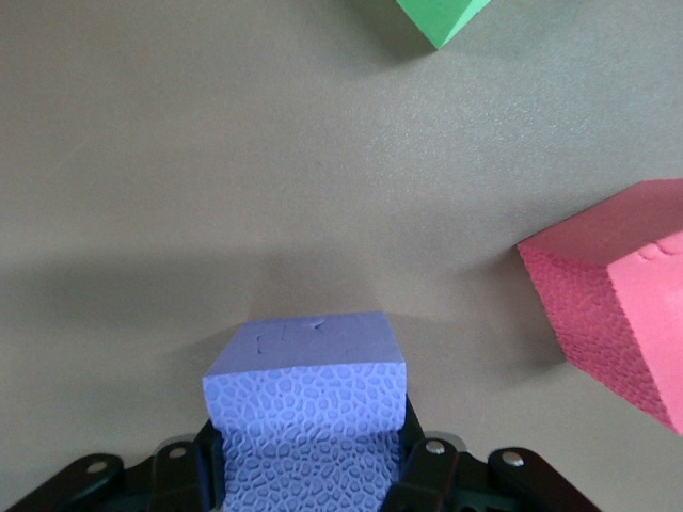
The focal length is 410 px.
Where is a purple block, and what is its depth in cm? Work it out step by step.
Pixel: (304, 394)
Endpoints: (209, 413), (405, 411)
Size in pixels = sqrt((405 - 209)**2 + (413 - 411)**2) = 196 px
True size ~ 5.8 cm
Depth = focal length * true size / size in pixels = 410 * 5.8 / 196 = 12.1 cm
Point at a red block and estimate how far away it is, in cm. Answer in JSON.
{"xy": [605, 269], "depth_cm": 11.9}
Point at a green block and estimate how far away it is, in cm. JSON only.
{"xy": [440, 20], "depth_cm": 14.6}
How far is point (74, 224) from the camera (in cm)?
17.1
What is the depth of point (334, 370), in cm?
11.9
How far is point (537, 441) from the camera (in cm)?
18.9
